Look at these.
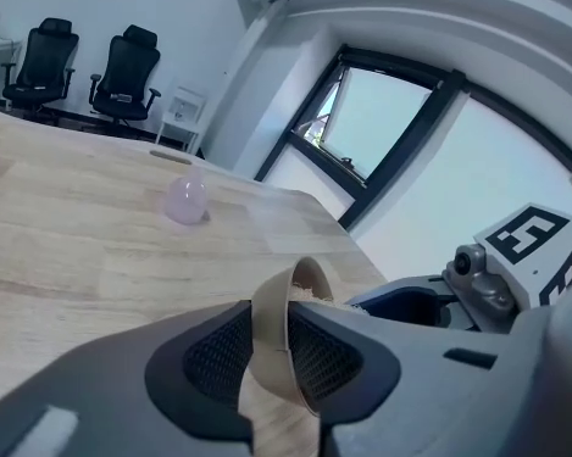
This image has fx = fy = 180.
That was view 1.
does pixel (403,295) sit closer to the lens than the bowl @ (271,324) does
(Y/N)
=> N
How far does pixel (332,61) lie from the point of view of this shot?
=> Maybe 1131 mm.
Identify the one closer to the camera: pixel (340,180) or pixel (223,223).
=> Going with pixel (223,223).
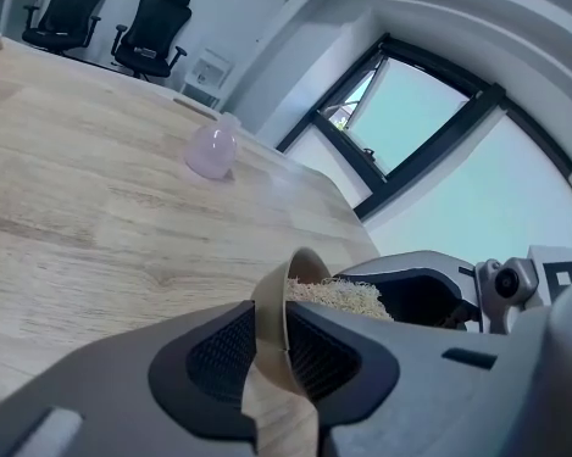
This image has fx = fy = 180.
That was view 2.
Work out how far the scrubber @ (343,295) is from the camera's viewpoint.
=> The camera is 117 mm from the scrubber @ (343,295).
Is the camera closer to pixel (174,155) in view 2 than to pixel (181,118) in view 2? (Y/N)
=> Y
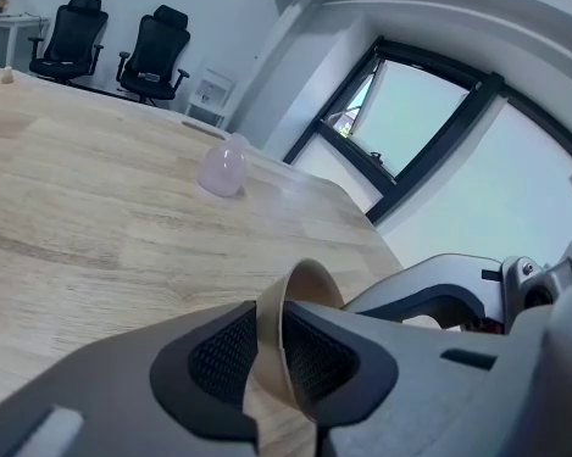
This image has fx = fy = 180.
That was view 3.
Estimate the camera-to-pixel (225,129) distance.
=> It's 1755 mm away.
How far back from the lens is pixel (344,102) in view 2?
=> Approximately 1321 mm.
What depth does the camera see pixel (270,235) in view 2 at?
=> The camera is 285 mm from pixel (270,235) in view 2.
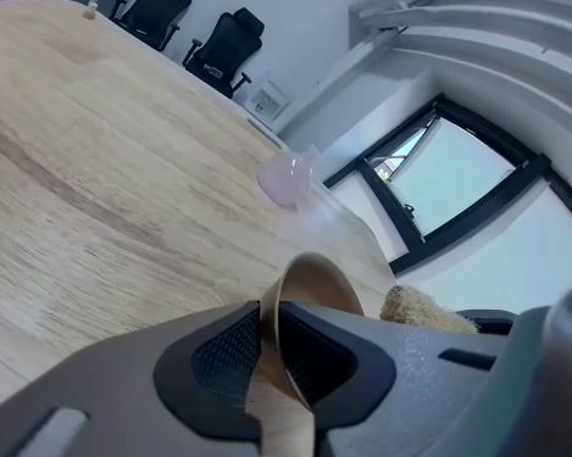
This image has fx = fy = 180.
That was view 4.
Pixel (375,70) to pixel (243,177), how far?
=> ~1996 mm
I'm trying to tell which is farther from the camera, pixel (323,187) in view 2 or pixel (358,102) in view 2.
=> The more distant is pixel (358,102) in view 2.
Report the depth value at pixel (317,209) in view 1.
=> Maybe 820 mm.
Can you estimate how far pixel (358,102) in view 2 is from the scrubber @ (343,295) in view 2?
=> Around 1741 mm, point to point.
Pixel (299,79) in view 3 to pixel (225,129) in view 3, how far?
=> Just about 970 mm.
